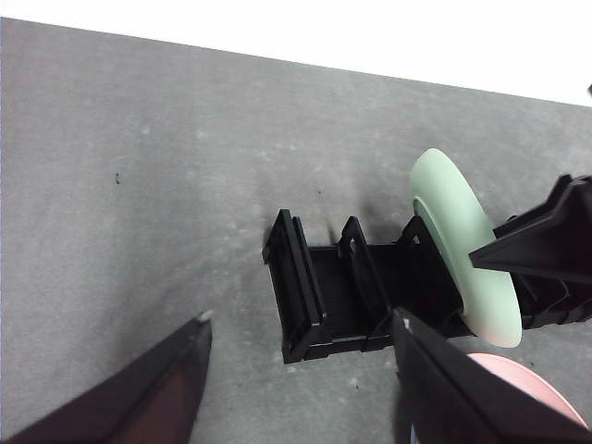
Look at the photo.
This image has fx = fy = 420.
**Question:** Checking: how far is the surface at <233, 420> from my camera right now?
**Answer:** 34.5 cm

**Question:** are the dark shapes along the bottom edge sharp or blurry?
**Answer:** blurry

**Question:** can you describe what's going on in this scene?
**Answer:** a black slotted rack sits on a grey surface, with a pale green plate standing upright in it. a dark pointed gripper is right by the plate, and part of a pink round item shows at the bottom right. two blurry dark shapes poke in from the bottom edge.

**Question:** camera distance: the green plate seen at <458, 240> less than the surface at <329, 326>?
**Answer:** yes

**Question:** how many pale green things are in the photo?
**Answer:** just one

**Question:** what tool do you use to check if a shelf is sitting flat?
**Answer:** a spirit level

